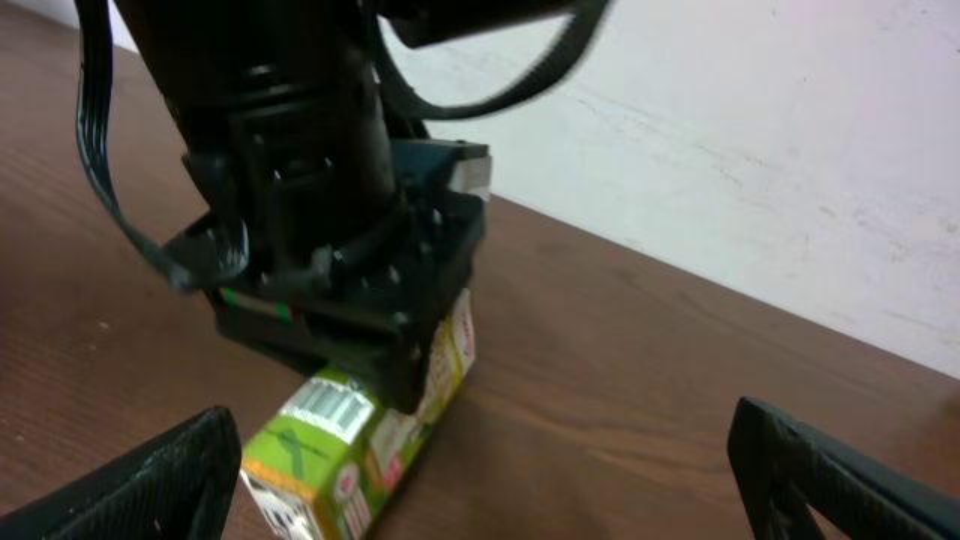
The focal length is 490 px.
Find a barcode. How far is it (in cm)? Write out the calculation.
Location: (341, 419)
Endpoints: (297, 392), (364, 422)
Span in the image = √((364 - 297)² + (422 - 392)²) = 73 px
Real span ≈ 2.9 cm
Distance = focal length · real span / span in the image = 490 · 2.9 / 73 = 19.5 cm
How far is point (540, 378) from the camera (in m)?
0.363
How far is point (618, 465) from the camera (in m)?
0.317
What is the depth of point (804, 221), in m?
0.545
